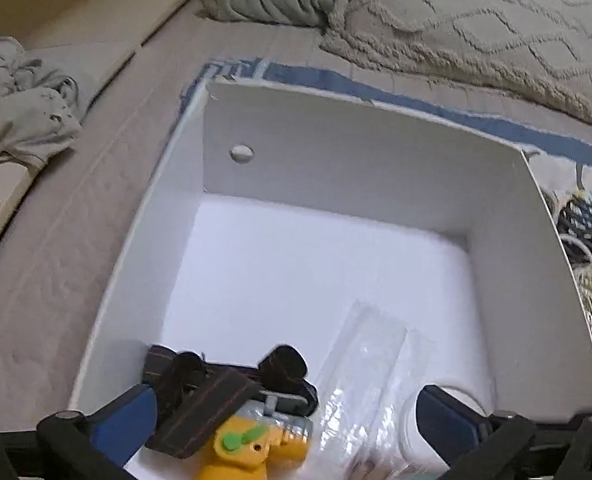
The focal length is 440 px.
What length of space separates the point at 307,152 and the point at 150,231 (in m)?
0.164

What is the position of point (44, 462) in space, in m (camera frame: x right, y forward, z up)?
(-0.054, 0.073, -0.047)

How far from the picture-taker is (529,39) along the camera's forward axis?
0.594 m

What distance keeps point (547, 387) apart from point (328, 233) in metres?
0.220

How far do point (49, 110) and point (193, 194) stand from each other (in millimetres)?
197

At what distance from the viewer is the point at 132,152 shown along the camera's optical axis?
0.430 m

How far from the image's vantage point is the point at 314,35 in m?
0.677

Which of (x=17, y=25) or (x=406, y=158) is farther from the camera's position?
(x=17, y=25)

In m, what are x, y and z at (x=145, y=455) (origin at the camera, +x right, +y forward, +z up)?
(-0.093, 0.233, -0.131)

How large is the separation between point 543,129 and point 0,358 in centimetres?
73.4

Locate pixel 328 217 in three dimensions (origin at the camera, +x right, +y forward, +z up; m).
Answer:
(0.029, 0.392, 0.020)

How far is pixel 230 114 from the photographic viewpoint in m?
0.329

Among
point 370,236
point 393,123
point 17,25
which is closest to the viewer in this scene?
point 393,123

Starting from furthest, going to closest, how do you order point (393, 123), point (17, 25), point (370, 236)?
point (17, 25), point (370, 236), point (393, 123)

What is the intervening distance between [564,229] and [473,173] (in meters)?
0.149

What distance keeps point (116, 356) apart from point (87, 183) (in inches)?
10.48

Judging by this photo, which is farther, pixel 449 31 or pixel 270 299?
pixel 449 31

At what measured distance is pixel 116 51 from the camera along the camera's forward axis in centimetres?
53.2

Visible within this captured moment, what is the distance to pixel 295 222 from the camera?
383 mm

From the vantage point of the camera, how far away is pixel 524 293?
288 millimetres

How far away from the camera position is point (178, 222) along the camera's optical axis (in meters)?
0.307

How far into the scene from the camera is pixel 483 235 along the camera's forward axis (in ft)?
1.215

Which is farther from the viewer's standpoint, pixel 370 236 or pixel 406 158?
pixel 370 236
